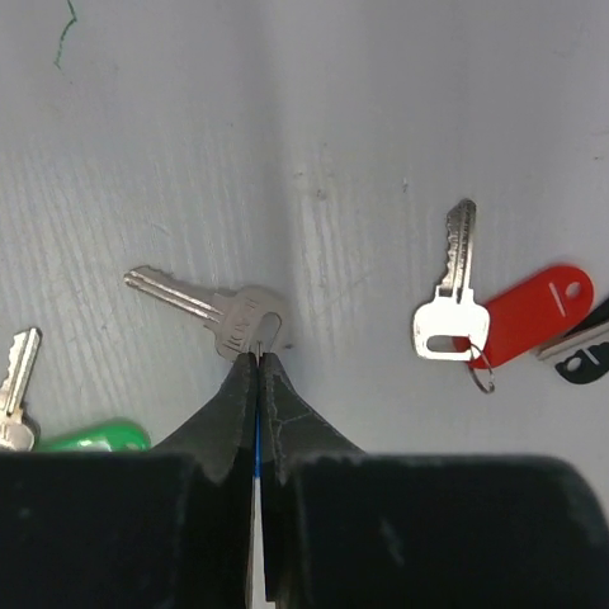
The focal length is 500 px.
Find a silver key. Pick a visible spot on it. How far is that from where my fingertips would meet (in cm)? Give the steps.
Where the fingertips would meet: at (258, 362), depth ≈ 14.9 cm
Silver key: at (452, 316), depth ≈ 16.2 cm
Ahead = object depth - fingertip depth = 16.2 - 14.9 = 1.3 cm
Right of the fingertips ≈ 6.3 cm
Down from the fingertips ≈ -1.3 cm
Straight-line distance = √(ahead² + right² + down²) = √(1.3² + 6.3² + (-1.3)²) = 6.6 cm
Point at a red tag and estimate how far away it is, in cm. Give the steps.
Position in the image: (532, 314)
Opposite edges: (489, 337), (590, 281)
Size in the image = √((590 - 489)² + (337 - 281)²) = 115 px
Actual size ≈ 3.7 cm
Distance = focal length × actual size / size in the image = 500 × 3.7 / 115 = 16.1 cm
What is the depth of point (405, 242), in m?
0.156
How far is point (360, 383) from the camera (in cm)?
17.0
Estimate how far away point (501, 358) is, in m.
0.166
